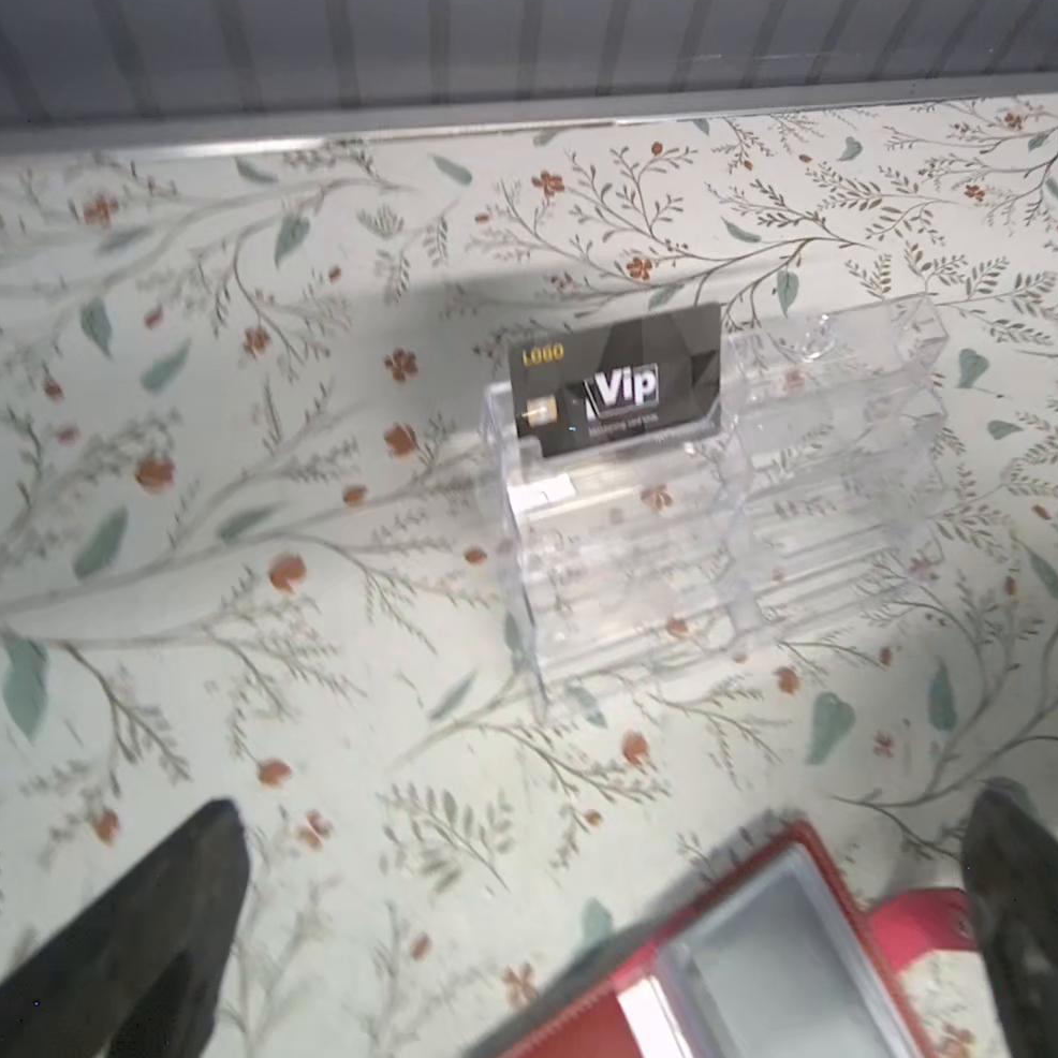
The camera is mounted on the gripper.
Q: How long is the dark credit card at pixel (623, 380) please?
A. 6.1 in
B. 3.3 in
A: B
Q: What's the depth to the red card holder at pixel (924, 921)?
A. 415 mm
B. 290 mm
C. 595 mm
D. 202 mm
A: B
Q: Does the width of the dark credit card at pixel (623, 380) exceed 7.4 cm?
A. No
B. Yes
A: A
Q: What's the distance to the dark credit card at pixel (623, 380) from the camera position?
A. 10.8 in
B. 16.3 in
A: A
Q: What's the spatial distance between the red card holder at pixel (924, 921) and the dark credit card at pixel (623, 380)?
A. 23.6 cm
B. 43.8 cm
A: A
